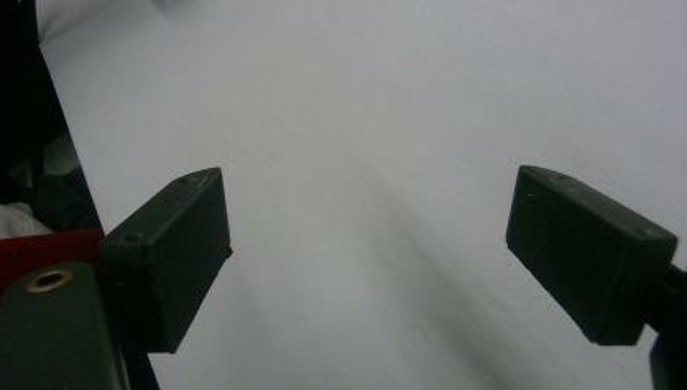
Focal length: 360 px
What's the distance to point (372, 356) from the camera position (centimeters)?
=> Around 13.9 cm
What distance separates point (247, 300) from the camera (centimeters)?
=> Around 16.3 cm
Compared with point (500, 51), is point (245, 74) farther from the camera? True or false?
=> True
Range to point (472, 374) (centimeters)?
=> Around 12.8 cm
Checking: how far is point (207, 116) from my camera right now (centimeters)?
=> Around 23.4 cm
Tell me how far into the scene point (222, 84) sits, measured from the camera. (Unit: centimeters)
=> Around 24.7 cm
